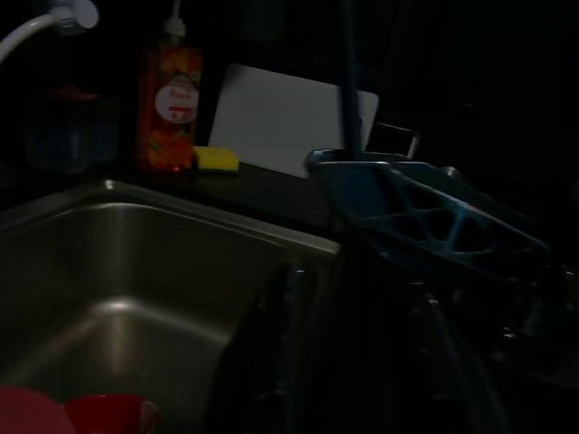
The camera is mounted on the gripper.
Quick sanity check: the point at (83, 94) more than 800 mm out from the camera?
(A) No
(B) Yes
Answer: A
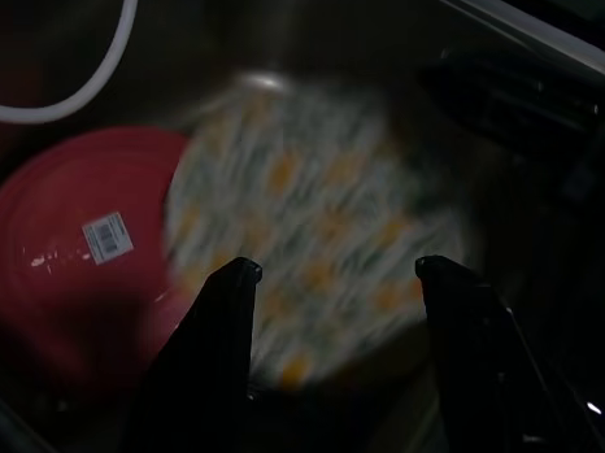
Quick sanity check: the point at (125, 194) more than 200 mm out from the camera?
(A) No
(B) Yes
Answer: B
